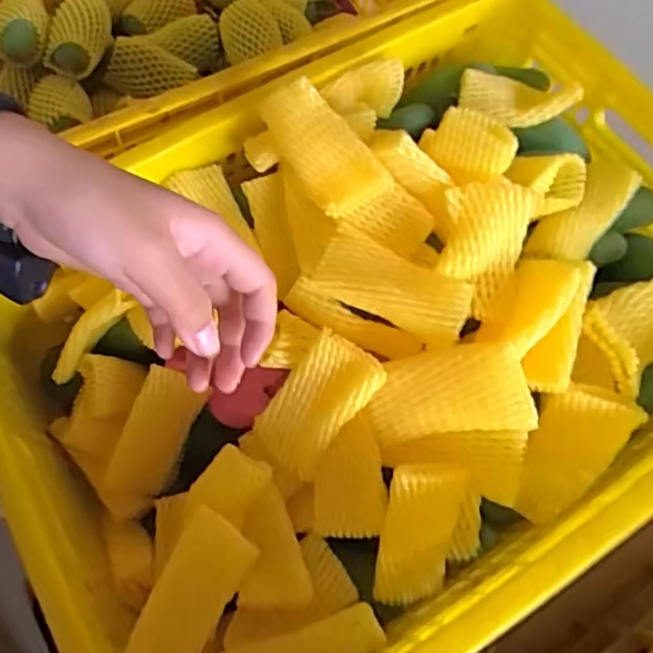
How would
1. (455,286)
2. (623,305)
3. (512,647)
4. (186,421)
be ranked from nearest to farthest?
(455,286) < (623,305) < (186,421) < (512,647)

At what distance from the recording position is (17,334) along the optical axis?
0.570 metres

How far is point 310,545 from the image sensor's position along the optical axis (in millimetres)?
510

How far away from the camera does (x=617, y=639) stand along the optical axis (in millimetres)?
598

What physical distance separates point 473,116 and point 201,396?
0.319 metres

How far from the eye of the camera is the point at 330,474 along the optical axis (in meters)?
0.504

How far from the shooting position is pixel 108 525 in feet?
1.763

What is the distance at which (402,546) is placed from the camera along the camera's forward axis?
18.72 inches

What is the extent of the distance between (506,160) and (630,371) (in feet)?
0.569

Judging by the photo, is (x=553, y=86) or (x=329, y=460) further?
(x=553, y=86)

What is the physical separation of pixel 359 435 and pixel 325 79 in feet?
0.991

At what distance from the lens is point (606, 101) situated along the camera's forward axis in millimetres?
587

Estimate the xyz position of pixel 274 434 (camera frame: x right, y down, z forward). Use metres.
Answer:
(-0.043, 0.082, 0.508)

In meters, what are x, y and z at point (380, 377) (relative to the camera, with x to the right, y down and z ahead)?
(0.036, 0.034, 0.464)

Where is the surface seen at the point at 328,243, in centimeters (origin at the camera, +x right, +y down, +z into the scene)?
(0.1, -6.5, 48.9)

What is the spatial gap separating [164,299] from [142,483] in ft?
1.136

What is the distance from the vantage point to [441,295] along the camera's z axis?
18.06 inches

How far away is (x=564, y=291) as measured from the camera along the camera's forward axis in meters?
0.467

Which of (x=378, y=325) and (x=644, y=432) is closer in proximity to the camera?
(x=378, y=325)

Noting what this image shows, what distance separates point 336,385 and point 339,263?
0.089m

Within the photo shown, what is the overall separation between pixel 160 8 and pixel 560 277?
0.650 metres

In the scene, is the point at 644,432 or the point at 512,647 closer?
the point at 644,432

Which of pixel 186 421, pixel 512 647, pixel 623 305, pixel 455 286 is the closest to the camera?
pixel 455 286
